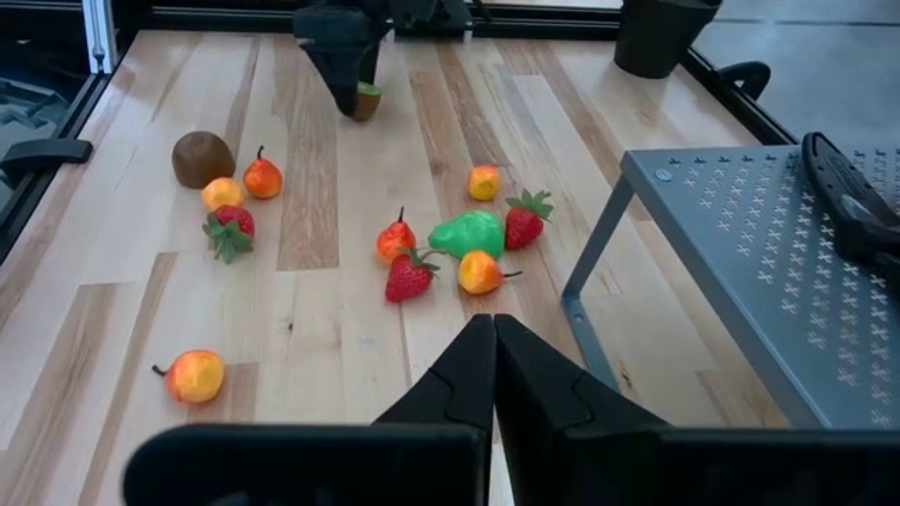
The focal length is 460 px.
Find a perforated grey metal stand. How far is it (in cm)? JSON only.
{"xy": [802, 302], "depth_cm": 19.2}
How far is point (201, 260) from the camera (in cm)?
34.0
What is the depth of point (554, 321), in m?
0.338
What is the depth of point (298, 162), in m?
0.427
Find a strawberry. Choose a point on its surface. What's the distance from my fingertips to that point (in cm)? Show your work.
Where the fingertips would meet: at (495, 333), depth: about 10.9 cm
Strawberry: at (529, 211), depth: about 37.4 cm
Ahead = object depth - fingertip depth = 37.4 - 10.9 = 26.5 cm
Right of the fingertips: about 5.4 cm
Down from the fingertips: about -5.4 cm
Distance = sqrt(ahead^2 + right^2 + down^2) = sqrt(26.5^2 + 5.4^2 + (-5.4)^2) = 27.6 cm
